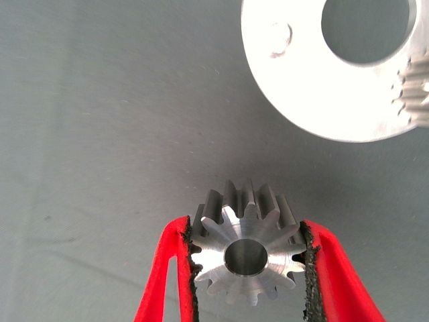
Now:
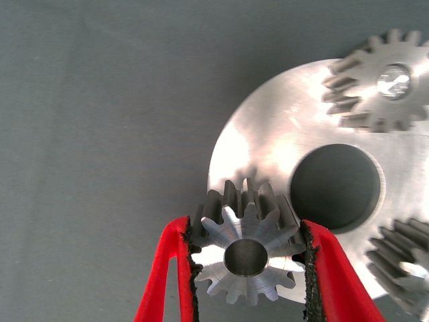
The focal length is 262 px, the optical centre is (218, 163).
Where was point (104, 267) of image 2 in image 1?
[139, 101]
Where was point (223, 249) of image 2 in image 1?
moved
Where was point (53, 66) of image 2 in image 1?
out of view
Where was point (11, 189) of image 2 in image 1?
[55, 17]
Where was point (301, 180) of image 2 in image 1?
[334, 14]
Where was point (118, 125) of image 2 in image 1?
out of view
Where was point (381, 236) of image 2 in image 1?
[407, 69]
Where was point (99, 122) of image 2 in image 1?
out of view
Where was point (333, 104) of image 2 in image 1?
out of view
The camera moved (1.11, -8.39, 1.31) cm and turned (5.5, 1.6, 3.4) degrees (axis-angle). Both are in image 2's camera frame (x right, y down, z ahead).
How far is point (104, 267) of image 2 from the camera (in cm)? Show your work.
Match in image 1: (139, 101)
Lens distortion: small
Corrected for the turn = (139, 101) rotated by (-5.5, -1.6, -3.4) degrees = (130, 132)
Shift in y = 132 - 267 = -135 px
Pixels from centre = 132 - 163 = -31 px
Depth = (focal length * move down - pixels from centre * move ahead) / shift = (262 * (-8.39) - (-31) * 1.31) / (-135) = (-2198.18 - (-40.61)) / (-135) = -2157.57 / (-135) = 16.0 cm
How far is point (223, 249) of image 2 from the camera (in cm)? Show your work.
Match in image 1: it moved, so can't triangulate
Estimated depth: about 8.8 cm
